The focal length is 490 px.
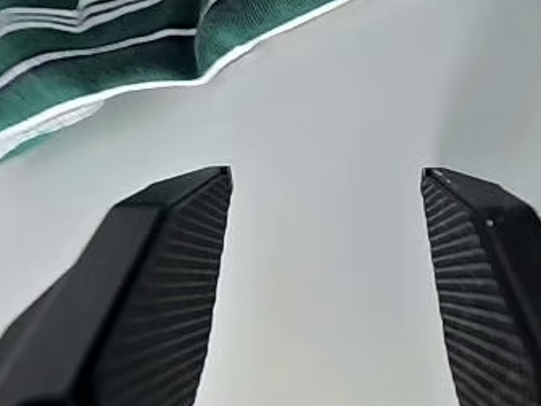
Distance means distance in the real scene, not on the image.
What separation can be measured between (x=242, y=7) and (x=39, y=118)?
3.97 inches

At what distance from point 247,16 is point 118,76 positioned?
5.8cm

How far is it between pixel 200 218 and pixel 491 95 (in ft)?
0.23

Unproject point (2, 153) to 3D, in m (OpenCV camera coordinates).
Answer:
(-0.109, -0.021, 0.219)

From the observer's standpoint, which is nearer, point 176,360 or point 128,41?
point 176,360

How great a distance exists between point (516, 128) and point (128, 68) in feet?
0.40

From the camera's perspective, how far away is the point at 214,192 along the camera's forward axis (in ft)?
0.30

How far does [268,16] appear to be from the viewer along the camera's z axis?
0.414 feet

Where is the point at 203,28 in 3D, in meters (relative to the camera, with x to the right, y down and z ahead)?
(-0.019, -0.050, 0.140)

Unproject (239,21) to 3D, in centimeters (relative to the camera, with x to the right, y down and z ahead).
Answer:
(-0.8, -4.9, 13.0)

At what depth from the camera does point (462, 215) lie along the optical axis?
7.1 cm

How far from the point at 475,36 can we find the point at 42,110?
0.501 ft

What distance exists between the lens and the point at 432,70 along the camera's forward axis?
0.362 ft

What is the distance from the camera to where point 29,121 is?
0.632 ft

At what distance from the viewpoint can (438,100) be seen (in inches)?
4.31

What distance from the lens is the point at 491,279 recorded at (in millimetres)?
60

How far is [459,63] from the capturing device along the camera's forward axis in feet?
0.35

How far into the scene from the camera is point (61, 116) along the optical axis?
0.625 feet

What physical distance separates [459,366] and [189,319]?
44 mm
